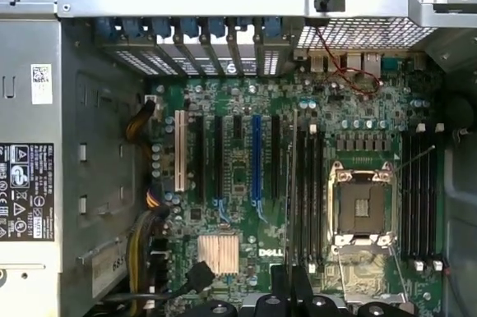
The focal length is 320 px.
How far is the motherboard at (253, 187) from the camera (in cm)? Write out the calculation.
Physical size ≈ 31.7 cm
Opposite edges: (149, 188), (441, 186)
Apparent size = √((441 − 149)² + (188 − 186)²) = 292 px
Distance = focal length × physical size / apparent size = 320 × 31.7 / 292 = 34.7 cm
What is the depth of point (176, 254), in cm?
35.8
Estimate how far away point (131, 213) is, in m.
0.321
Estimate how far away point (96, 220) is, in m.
0.254
